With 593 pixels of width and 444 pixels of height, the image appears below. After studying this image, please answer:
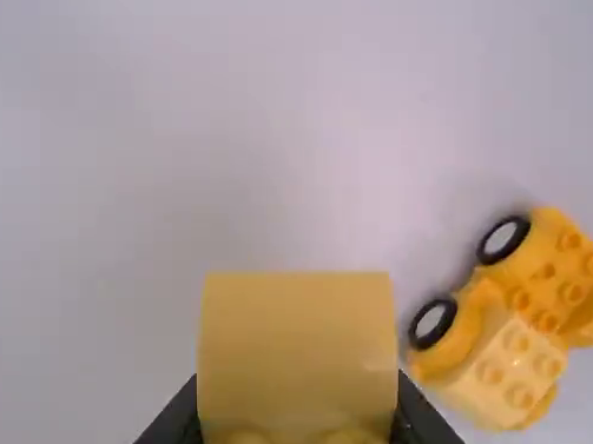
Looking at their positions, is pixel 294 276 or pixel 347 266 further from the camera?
pixel 347 266

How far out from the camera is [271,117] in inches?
8.17

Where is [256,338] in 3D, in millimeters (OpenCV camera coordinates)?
(-6, 19, 74)

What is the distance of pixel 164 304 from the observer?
0.700ft

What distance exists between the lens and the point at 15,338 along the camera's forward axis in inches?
8.37

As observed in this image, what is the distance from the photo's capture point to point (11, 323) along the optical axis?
21.2cm

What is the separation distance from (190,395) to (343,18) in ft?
0.586

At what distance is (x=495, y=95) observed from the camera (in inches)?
8.28

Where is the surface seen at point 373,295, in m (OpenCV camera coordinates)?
(0.013, 0.012, 0.078)

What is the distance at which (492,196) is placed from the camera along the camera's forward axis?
214 mm

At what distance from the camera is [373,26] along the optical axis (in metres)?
0.205

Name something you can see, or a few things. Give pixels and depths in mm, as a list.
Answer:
- yellow block [297,346]: 74 mm

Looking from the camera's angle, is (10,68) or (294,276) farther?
(10,68)

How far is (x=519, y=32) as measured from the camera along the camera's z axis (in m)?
0.208

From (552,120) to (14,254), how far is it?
256mm

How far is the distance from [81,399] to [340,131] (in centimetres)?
17.5

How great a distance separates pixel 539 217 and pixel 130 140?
0.593ft

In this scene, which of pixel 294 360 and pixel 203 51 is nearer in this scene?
pixel 294 360
